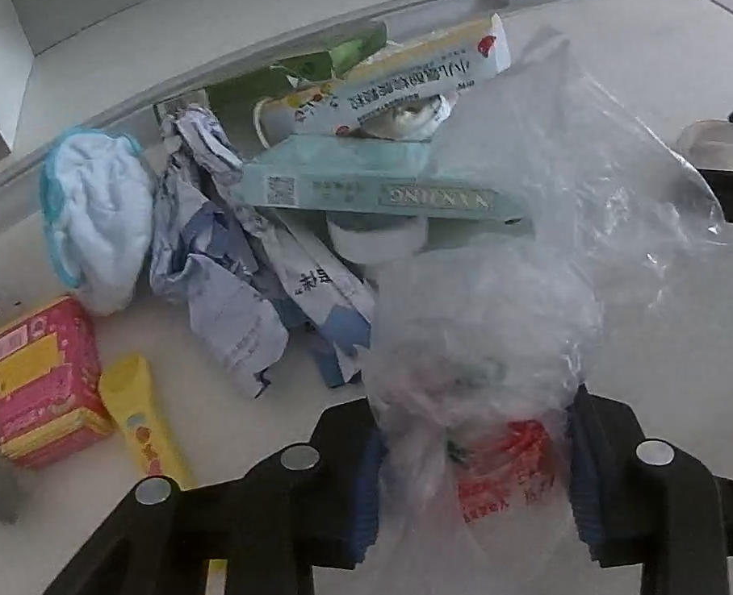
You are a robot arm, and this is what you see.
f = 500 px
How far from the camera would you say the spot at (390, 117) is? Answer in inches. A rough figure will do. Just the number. 7
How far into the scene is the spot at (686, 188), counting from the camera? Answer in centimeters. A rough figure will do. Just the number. 11
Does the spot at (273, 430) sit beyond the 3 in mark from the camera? Yes
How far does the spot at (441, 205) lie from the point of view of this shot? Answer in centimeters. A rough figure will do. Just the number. 13
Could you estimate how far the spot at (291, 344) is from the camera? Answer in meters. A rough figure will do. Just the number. 0.16
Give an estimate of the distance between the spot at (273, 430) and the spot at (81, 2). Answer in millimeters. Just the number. 374
